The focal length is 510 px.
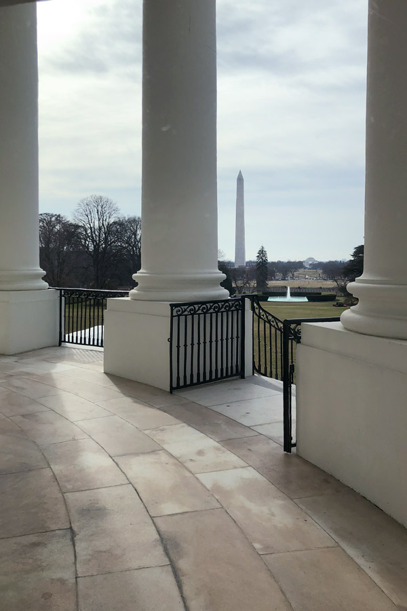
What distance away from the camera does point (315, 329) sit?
23.9 feet

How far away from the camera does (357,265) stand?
1944cm

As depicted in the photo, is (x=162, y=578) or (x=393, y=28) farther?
(x=393, y=28)

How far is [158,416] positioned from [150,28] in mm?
9314

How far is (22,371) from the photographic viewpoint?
14.0m

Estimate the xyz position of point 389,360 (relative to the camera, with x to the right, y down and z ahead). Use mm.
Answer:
(2114, 620, 5777)

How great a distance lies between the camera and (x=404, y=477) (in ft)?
18.0

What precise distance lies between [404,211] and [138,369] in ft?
27.9

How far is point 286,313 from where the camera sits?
1441 inches

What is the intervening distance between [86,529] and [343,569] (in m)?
2.63

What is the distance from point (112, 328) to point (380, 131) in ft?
30.1

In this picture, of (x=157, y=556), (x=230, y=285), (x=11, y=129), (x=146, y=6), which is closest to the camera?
(x=157, y=556)

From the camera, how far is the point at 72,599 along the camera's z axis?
4211mm

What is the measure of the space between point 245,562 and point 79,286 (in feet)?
157

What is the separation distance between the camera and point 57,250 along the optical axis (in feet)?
169

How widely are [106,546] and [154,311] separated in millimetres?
7838

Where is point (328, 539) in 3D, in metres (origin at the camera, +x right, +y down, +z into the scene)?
(1.29, 2.40, 5.23)

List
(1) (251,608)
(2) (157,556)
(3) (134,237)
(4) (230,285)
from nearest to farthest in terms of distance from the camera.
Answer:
(1) (251,608), (2) (157,556), (4) (230,285), (3) (134,237)

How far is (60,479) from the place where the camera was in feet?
22.0

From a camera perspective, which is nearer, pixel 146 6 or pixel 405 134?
pixel 405 134

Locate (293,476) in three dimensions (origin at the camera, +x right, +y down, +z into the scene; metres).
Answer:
(1.21, 2.30, 6.88)

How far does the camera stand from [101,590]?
434cm
